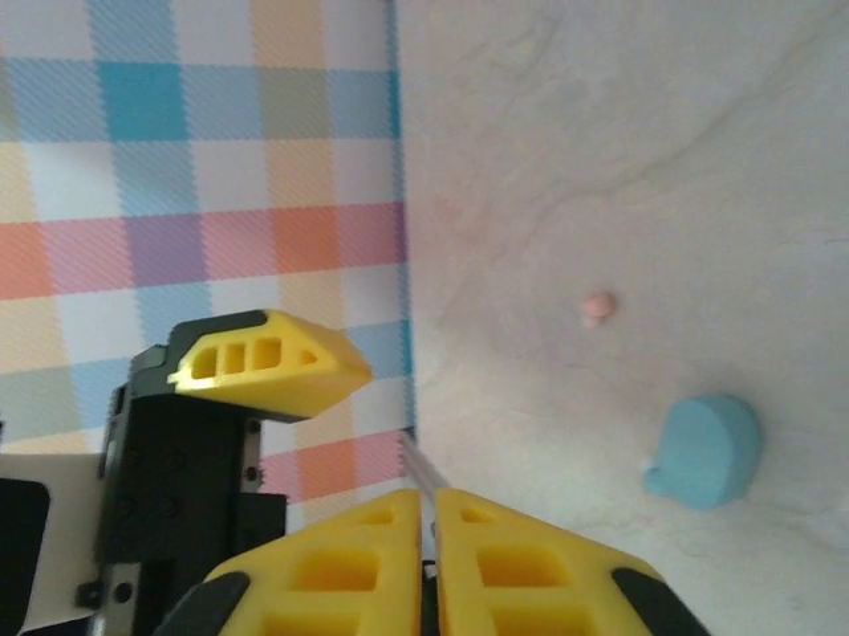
Advance the TCP 9 centimetres along its approach direction: would it remain short of the light blue oval plastic case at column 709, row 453?
yes
The light blue oval plastic case on the left side of the tool?
no
